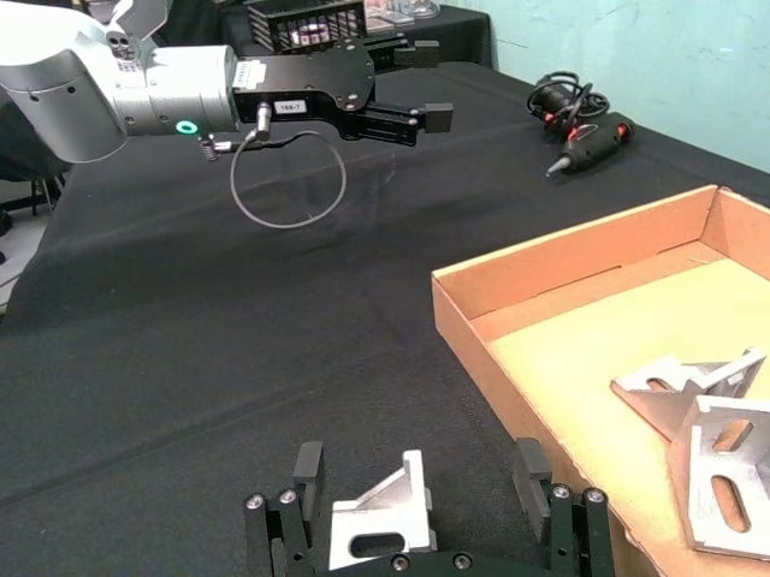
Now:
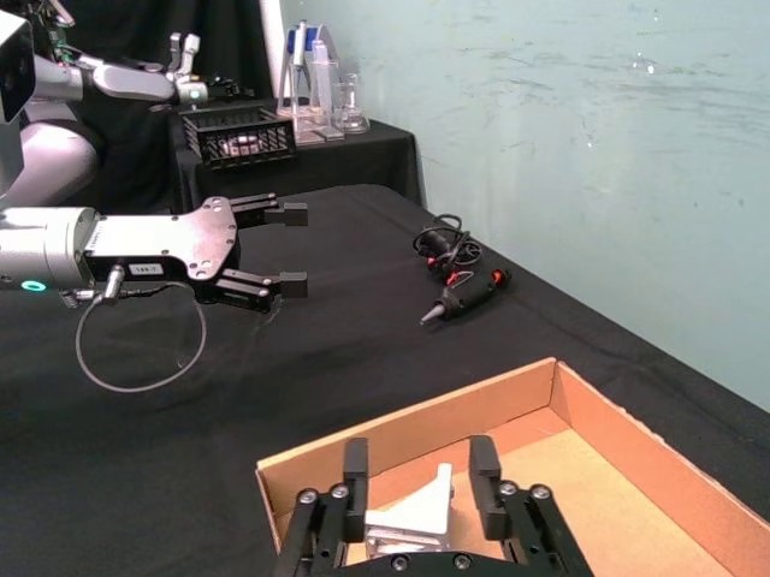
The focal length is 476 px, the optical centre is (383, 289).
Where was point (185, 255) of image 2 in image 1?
[329, 89]
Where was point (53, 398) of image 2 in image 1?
[201, 247]
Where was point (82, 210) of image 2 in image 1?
[225, 48]
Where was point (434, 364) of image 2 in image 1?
[567, 210]
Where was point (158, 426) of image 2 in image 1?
[306, 265]
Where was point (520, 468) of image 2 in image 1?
[679, 290]
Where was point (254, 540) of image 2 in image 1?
[427, 347]
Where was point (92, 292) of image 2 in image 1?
[229, 142]
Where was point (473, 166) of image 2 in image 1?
[559, 43]
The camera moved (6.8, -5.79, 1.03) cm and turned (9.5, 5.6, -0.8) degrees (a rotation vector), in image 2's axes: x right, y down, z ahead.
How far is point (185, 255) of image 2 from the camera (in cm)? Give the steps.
In image 1: (329, 89)
Lens distortion: small
Without the rotation = (329, 89) rotated by (-9.5, -5.6, 0.8) degrees = (287, 173)
Parallax in x = 287 - 185 = 102 px
Pixels from centre = 287 - 383 = -96 px
Depth = (focal length · move right - pixels from centre · move ahead) / parallax = (476 · 6.8 - (-96) · 1.03) / 102 = (3236.8 - (-98.88)) / 102 = 3335.68 / 102 = 32.7 cm
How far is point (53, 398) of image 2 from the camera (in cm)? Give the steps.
In image 1: (201, 247)
Lens distortion: small
Without the rotation = (201, 247) rotated by (-9.5, -5.6, 0.8) degrees = (146, 323)
Parallax in x = 146 - 53 = 93 px
Pixels from centre = 146 - 383 = -237 px
Depth = (focal length · move right - pixels from centre · move ahead) / parallax = (476 · 6.8 - (-237) · 1.03) / 93 = (3236.8 - (-244.11)) / 93 = 3480.91 / 93 = 37.4 cm
